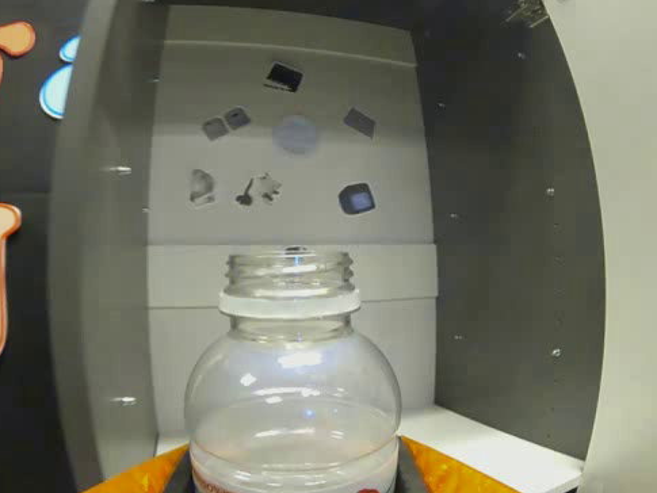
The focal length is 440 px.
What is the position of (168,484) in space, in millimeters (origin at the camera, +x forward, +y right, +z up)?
(104, -46, -79)

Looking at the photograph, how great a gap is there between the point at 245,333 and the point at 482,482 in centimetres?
8.2

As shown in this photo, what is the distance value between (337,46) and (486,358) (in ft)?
1.670

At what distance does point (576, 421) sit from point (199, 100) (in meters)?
0.574

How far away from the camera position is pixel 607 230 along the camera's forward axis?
0.299m

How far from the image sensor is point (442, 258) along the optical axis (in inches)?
21.63

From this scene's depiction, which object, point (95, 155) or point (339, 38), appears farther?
point (339, 38)

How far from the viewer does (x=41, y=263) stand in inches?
22.16

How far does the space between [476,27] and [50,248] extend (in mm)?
517

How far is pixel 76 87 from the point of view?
16.6cm

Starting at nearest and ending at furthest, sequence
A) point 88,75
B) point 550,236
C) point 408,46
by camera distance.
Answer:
point 88,75, point 550,236, point 408,46

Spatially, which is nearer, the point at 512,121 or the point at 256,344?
the point at 256,344

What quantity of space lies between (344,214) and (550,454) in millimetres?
389

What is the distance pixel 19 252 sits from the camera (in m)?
0.552

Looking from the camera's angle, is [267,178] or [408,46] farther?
[408,46]

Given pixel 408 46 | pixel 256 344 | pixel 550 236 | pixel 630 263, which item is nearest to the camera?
pixel 256 344

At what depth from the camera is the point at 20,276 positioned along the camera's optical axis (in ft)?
1.804

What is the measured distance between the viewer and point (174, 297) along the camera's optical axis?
1.493ft

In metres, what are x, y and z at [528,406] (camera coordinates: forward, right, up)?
(0.379, 0.204, -0.181)

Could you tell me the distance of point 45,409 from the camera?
53.8 centimetres

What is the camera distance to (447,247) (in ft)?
1.759

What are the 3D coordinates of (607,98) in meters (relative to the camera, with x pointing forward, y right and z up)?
(0.282, 0.229, 0.136)

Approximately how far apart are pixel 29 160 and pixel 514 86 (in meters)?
0.713
